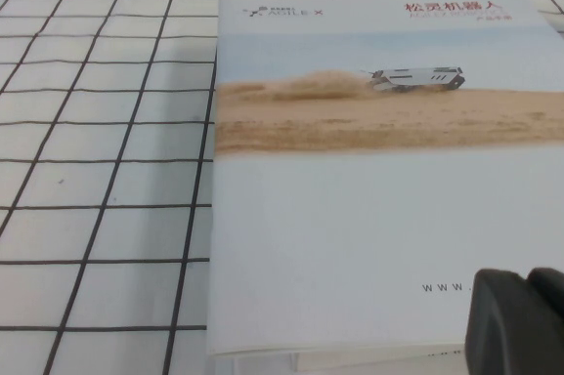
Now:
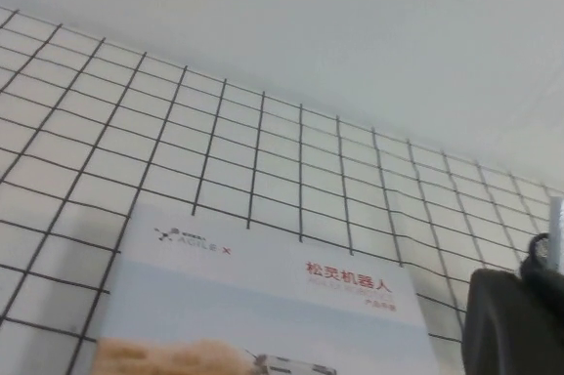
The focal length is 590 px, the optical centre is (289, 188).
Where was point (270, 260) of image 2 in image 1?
[364, 10]
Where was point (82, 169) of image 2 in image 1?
[166, 14]
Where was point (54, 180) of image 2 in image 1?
[143, 26]
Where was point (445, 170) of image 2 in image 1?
out of view
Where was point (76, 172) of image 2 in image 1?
[161, 17]
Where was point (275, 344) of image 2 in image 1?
[389, 61]
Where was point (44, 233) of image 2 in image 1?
[148, 63]
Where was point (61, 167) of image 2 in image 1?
[146, 17]
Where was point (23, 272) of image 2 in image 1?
[139, 91]
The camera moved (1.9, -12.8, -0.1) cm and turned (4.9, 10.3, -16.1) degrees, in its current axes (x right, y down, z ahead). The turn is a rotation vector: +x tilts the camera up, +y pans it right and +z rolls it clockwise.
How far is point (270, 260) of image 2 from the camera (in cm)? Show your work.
Match in image 1: (364, 10)
Lens distortion: small
With the camera's turn undone = (364, 10) rotated by (-4.9, -10.3, 16.1) degrees = (296, 77)
Shift in y = 77 - 260 = -183 px
Pixels from centre = 77 - 188 = -111 px
Depth = (focal length * move down - pixels from centre * move ahead) / shift = (590 * (-12.8) - (-111) * (-0.1)) / (-183) = (-7552 - 11.1) / (-183) = -7563.1 / (-183) = 41.3 cm
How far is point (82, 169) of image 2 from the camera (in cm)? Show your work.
Match in image 1: (166, 14)
Lens distortion: small
With the camera's turn undone = (166, 14) rotated by (-4.9, -10.3, 16.1) degrees = (104, 18)
Shift in y = 18 - 169 = -151 px
Pixels from centre = 18 - 188 = -170 px
Depth = (focal length * move down - pixels from centre * move ahead) / shift = (590 * (-12.8) - (-170) * (-0.1)) / (-151) = (-7552 - 17) / (-151) = -7569 / (-151) = 50.1 cm
